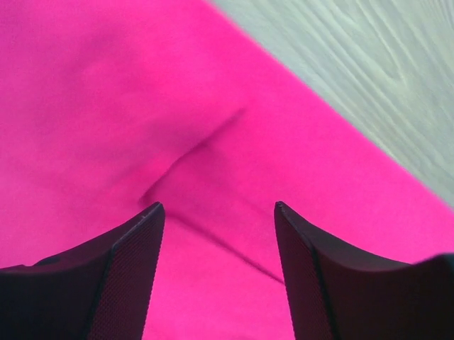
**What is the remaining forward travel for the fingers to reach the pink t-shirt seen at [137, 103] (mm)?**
65 mm

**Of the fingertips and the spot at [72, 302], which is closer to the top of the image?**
The fingertips

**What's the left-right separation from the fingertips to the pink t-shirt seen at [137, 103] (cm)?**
Left 5.1 cm

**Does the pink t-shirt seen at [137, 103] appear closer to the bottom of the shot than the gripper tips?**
No

